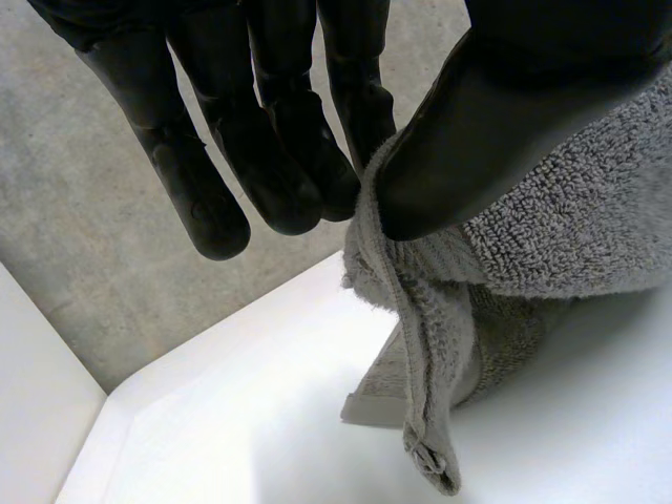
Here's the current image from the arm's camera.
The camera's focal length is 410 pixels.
Q1. Can you tell me which is farther away, the point at <66, 81> or the point at <329, 450>?
Options: the point at <66, 81> | the point at <329, 450>
A1. the point at <66, 81>

Q2. what is distance between the point at <66, 81> and the point at <90, 188>
Options: 0.067 m | 0.139 m | 0.033 m | 0.287 m
A2. 0.139 m

Q3. Which one is deeper in the image, the point at <351, 377> or the point at <90, 188>?
Options: the point at <351, 377> | the point at <90, 188>
A3. the point at <90, 188>

Q4. Between the point at <138, 148> and the point at <110, 484>, which is nearer the lens?
Options: the point at <138, 148> | the point at <110, 484>
A4. the point at <110, 484>

